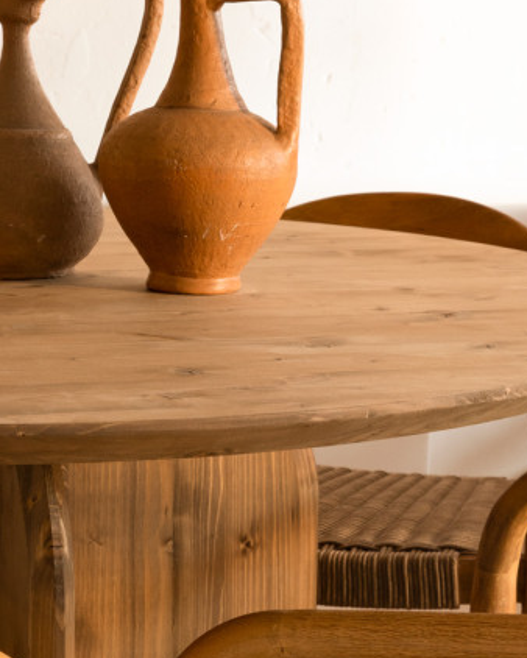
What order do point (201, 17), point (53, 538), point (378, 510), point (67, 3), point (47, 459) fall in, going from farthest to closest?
point (67, 3), point (378, 510), point (201, 17), point (53, 538), point (47, 459)

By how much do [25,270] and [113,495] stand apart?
282 millimetres

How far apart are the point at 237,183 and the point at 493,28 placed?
6.66ft

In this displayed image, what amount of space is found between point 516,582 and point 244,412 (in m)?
0.76

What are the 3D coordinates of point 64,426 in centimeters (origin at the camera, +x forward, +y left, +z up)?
(91, 12, -6)

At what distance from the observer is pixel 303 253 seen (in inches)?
68.1

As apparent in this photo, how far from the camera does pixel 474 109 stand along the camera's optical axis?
127 inches

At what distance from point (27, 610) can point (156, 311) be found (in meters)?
0.30

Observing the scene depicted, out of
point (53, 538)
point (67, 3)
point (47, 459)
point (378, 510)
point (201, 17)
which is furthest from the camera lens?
point (67, 3)

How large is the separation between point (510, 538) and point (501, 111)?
197 centimetres

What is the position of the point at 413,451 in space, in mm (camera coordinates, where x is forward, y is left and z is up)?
(3233, -320, -260)

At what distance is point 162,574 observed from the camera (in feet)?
4.31

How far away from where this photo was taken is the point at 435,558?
1.68 meters

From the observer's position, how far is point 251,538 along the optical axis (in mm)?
1380

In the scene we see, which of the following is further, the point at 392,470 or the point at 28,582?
the point at 392,470

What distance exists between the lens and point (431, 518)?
1.82m

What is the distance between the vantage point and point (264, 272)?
5.14 ft

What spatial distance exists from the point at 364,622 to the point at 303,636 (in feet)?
0.13

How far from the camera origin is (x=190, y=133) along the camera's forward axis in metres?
1.30

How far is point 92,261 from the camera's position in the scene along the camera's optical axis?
1.61 metres

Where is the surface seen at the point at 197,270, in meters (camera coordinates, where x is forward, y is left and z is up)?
(1.38, 0.06, 0.05)

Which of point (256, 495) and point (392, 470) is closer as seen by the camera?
point (256, 495)

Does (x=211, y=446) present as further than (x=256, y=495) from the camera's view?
No
